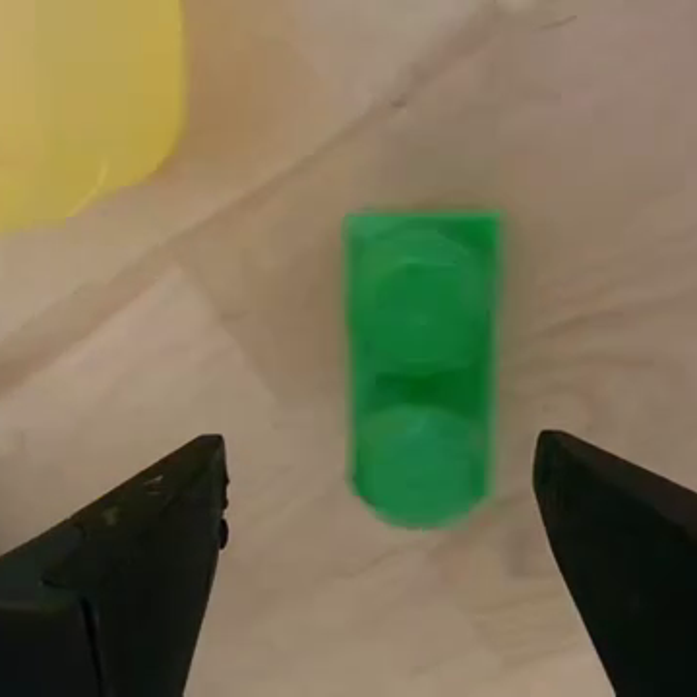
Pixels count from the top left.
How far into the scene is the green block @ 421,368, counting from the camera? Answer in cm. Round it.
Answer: Roughly 11 cm from the viewpoint.
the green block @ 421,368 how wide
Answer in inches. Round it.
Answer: I'd say 1 in.
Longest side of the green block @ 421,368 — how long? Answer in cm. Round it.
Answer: That's around 6 cm.
